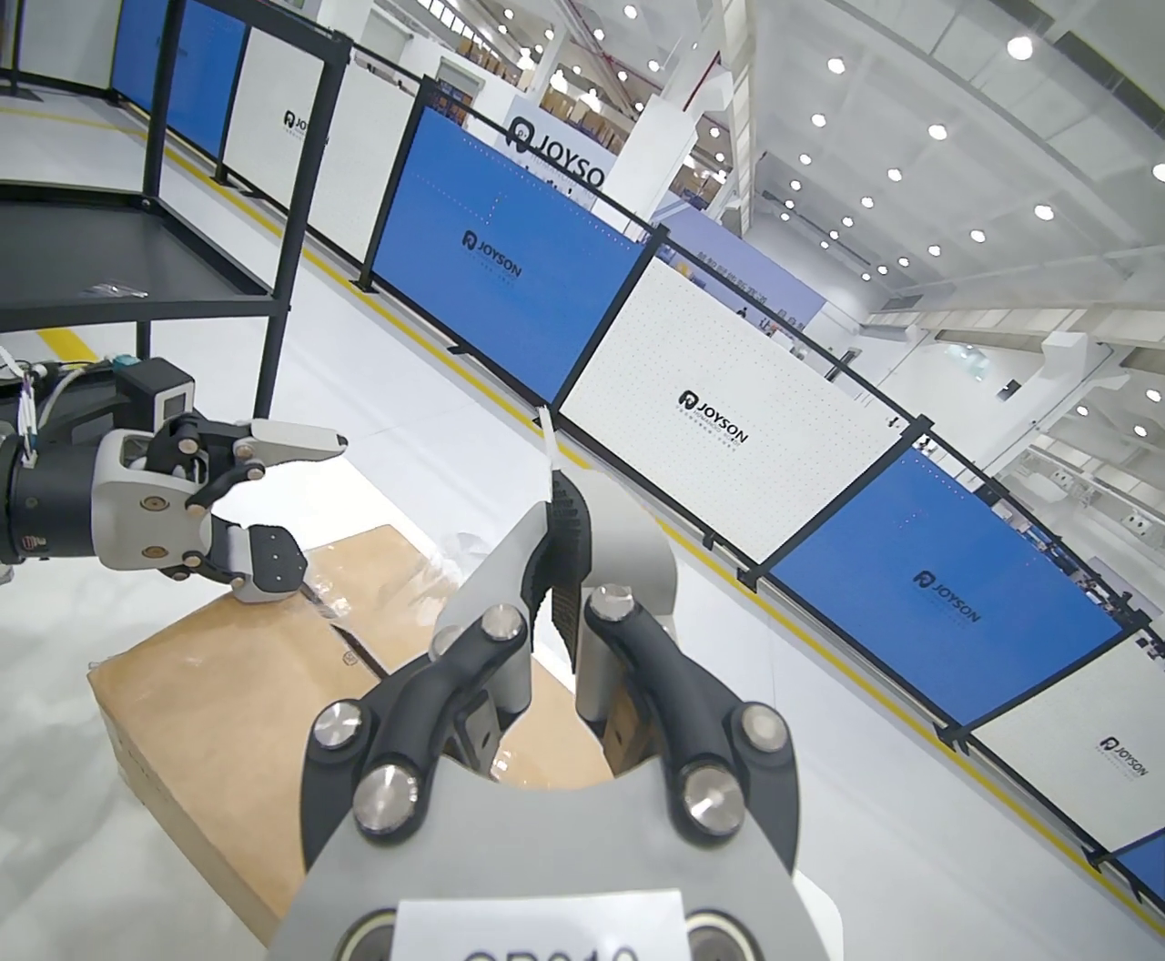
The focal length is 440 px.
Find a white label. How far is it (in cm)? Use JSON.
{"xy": [641, 925], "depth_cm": 4.9}
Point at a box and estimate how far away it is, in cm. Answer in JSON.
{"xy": [207, 712], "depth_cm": 24.5}
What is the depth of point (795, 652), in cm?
210.7
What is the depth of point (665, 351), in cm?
219.7
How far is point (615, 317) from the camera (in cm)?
220.6
